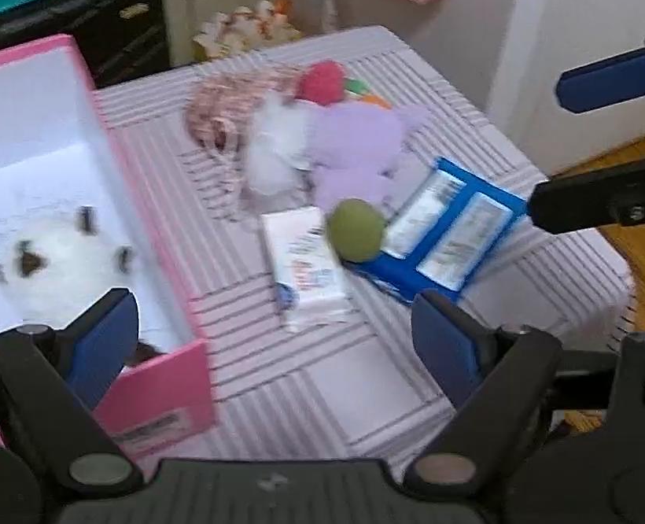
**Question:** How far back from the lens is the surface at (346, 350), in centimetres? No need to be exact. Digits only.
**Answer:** 38

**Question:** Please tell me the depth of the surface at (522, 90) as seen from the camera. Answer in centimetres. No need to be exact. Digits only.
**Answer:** 109

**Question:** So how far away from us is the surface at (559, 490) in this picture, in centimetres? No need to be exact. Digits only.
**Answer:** 6

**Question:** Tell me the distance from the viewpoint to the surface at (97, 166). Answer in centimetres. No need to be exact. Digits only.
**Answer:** 45

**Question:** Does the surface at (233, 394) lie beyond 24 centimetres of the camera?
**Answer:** Yes.

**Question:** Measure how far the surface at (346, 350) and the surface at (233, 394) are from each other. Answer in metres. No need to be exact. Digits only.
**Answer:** 0.08

